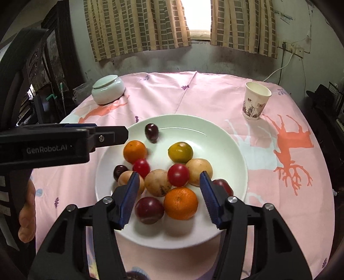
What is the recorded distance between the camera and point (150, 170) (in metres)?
0.216

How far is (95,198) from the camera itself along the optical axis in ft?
0.666

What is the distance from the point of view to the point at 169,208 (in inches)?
5.92

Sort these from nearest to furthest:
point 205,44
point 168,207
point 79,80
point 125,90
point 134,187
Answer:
point 134,187 < point 168,207 < point 125,90 < point 205,44 < point 79,80

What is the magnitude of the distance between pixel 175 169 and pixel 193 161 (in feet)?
0.117

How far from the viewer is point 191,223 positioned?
15.9 cm

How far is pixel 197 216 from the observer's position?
166 millimetres

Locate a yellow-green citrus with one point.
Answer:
[180,152]

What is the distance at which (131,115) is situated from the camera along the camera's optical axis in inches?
14.01

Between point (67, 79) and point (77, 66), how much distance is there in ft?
0.680

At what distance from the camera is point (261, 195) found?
0.544ft

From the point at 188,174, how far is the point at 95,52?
1376 millimetres

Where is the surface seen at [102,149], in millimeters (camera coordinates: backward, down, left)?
(-286, 20, 163)

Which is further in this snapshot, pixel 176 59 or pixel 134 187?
pixel 176 59

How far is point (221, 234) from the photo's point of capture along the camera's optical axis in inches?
5.59

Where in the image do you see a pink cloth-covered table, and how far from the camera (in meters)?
(193, 94), 0.398 meters

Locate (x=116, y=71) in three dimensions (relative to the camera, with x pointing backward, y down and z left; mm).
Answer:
(-1118, -690, 539)

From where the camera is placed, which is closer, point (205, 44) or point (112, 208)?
point (112, 208)

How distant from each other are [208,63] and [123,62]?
0.770 m
